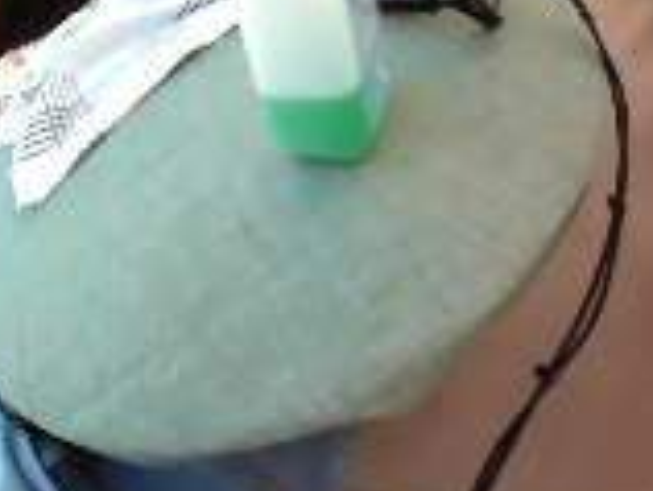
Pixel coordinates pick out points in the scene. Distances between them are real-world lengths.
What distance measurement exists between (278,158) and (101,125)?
0.173m

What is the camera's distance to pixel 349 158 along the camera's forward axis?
169mm

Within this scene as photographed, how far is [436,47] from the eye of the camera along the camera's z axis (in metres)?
0.196

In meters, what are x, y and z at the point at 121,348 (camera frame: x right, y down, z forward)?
(-0.104, 0.058, 0.151)

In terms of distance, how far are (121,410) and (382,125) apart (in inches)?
8.01

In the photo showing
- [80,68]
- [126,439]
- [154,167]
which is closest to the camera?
[126,439]

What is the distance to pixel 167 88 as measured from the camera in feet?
0.739

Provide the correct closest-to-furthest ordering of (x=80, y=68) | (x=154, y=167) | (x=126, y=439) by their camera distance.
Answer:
(x=126, y=439), (x=154, y=167), (x=80, y=68)

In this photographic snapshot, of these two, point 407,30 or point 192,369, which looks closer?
point 192,369

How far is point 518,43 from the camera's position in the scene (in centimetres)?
19.1

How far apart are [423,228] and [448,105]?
0.267 ft

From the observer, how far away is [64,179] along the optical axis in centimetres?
21.1

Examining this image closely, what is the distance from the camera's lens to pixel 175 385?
5.54 inches

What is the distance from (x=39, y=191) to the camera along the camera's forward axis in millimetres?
210

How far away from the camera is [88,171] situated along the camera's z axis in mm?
208

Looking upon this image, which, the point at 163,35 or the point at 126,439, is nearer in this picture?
the point at 126,439

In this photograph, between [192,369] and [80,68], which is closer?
[192,369]

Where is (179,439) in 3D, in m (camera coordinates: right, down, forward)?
(-0.064, 0.091, 0.130)

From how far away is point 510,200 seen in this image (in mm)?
151

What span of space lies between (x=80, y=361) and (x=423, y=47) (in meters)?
0.291

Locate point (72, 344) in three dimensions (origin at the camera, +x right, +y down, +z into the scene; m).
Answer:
(-0.144, 0.064, 0.156)

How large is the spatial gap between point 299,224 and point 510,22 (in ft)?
0.754

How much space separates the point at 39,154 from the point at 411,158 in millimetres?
310
